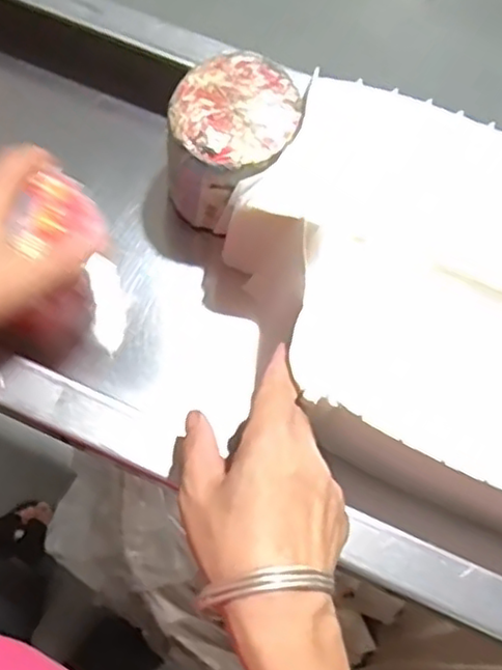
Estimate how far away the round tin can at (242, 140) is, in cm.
47.1
